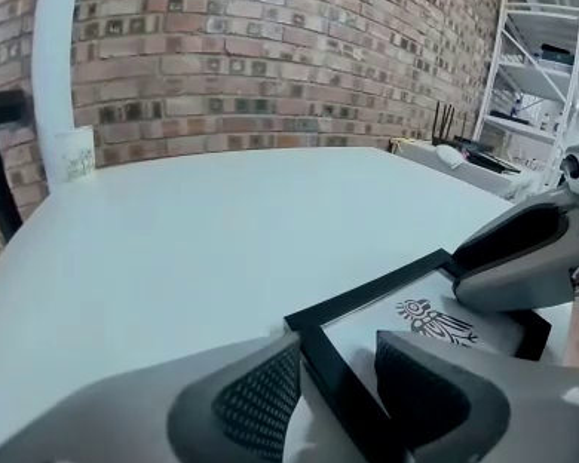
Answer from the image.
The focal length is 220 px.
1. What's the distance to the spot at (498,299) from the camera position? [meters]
0.096 meters
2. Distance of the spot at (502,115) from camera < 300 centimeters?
yes
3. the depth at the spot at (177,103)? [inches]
23.4 inches
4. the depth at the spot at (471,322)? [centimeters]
10.5 centimeters
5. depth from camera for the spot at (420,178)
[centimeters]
40.3 centimeters
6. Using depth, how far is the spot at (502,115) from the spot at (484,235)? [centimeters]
187.2 centimeters
